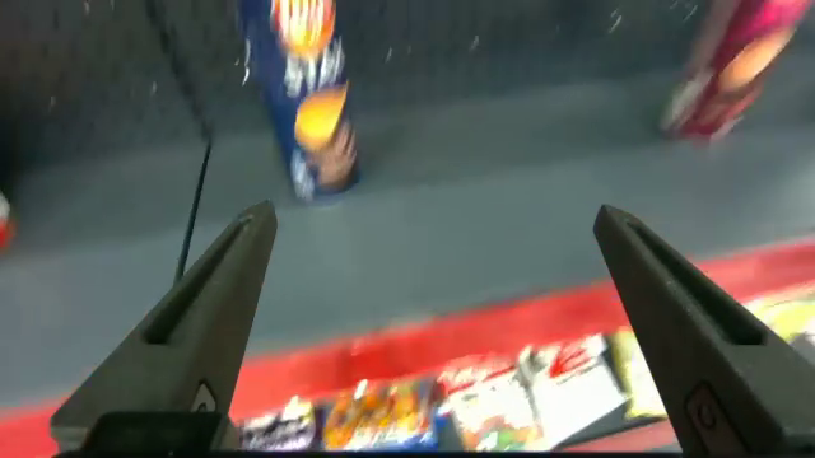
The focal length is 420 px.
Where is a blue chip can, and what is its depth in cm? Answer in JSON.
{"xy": [296, 55], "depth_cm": 28.6}
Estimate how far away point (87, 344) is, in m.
0.285
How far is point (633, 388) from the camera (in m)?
0.637
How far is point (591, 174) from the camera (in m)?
0.384
